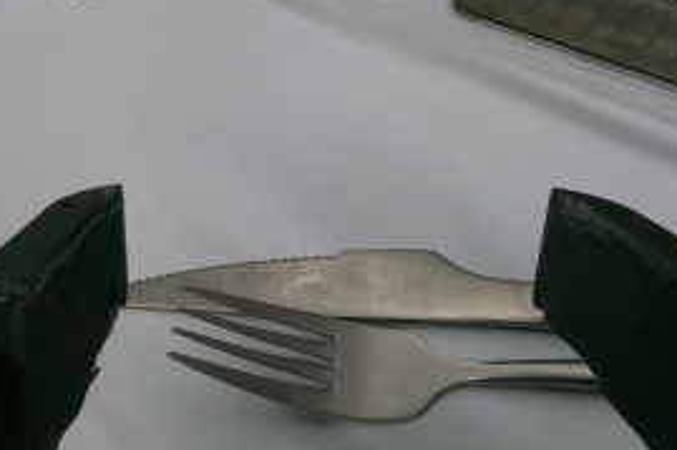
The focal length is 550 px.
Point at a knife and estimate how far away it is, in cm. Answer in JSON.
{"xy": [368, 282], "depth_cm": 14.4}
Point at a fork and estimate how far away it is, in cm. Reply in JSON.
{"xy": [381, 375], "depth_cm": 12.9}
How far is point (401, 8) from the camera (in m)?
0.217
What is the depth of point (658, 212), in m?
0.147
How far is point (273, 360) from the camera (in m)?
0.134
